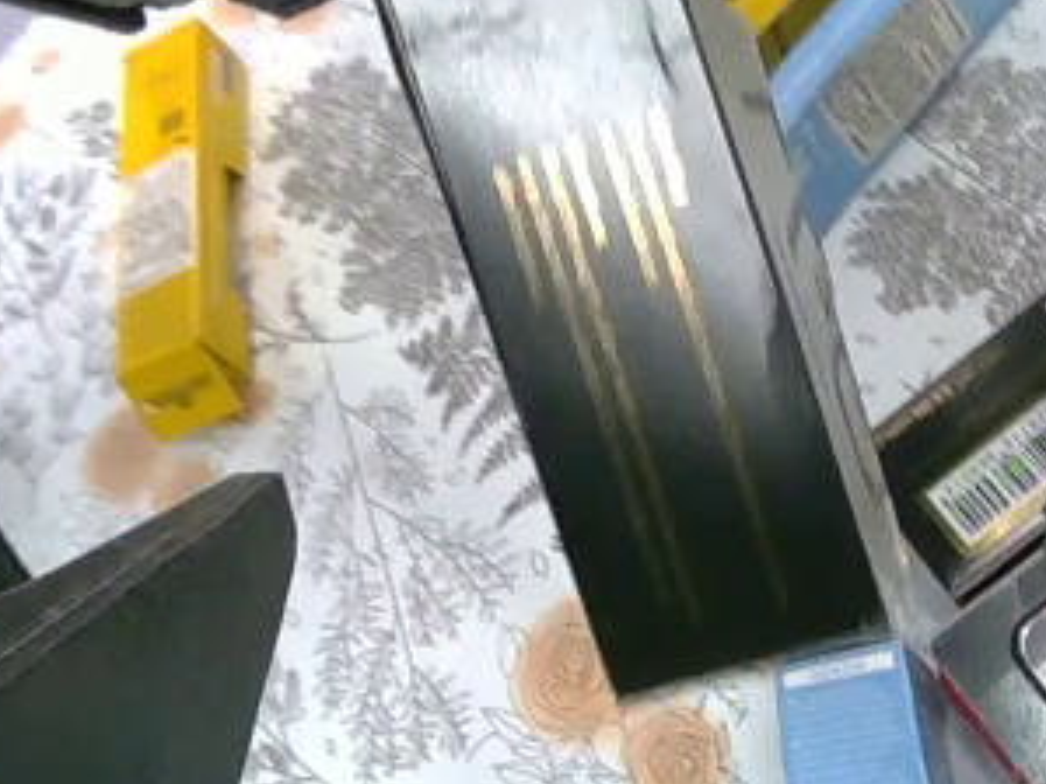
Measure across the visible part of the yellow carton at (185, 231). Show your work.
True size ≈ 4.3 cm
Edge pixels: (120, 231), (236, 231)
Size in pixels = 236 - 120 = 116 px
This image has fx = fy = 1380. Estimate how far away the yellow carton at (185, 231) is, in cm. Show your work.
Distance from the camera = focal length * true size / size in pixels = 1380 * 4.3 / 116 = 51.2 cm
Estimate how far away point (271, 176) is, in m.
0.541
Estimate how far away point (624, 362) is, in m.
0.181
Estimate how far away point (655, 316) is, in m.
0.180
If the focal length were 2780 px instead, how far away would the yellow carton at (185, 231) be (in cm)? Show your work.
Distance from the camera = focal length * true size / size in pixels = 2780 * 4.3 / 116 = 103.1 cm
